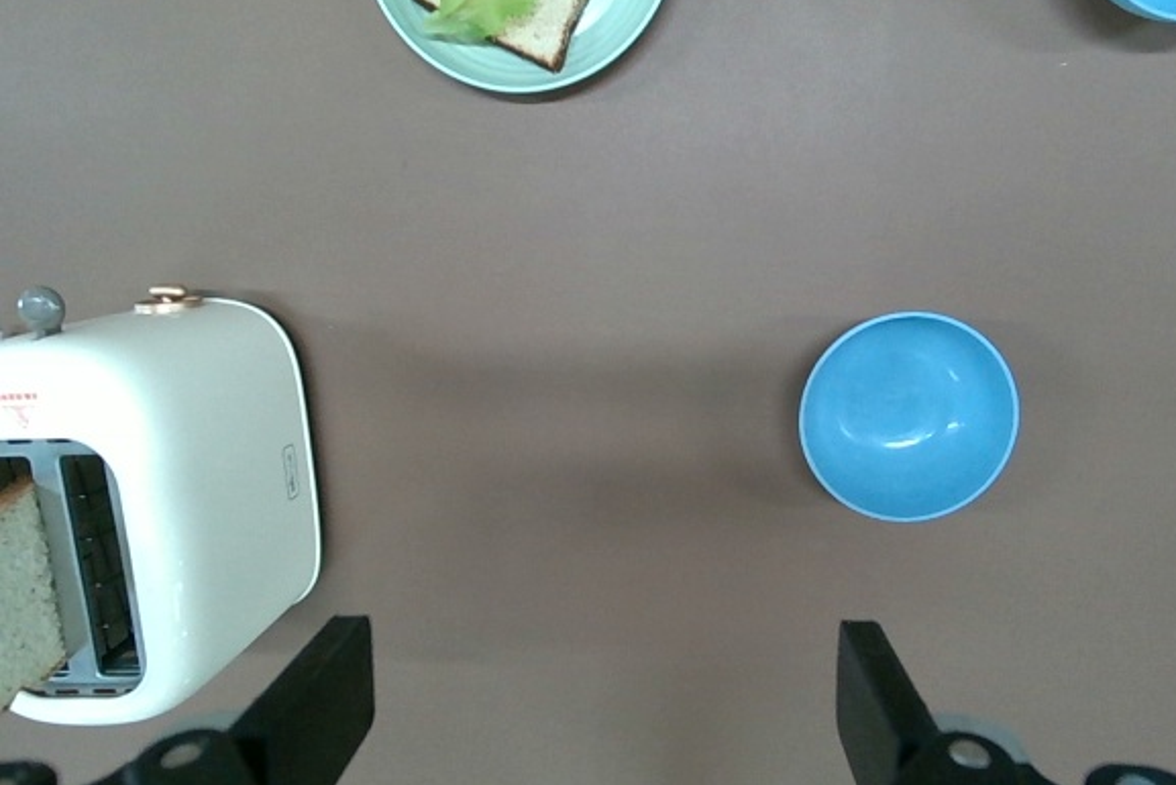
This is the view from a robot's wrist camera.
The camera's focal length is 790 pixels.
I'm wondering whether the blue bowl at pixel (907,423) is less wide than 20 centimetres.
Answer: Yes
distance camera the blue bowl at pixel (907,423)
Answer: 53.1 centimetres
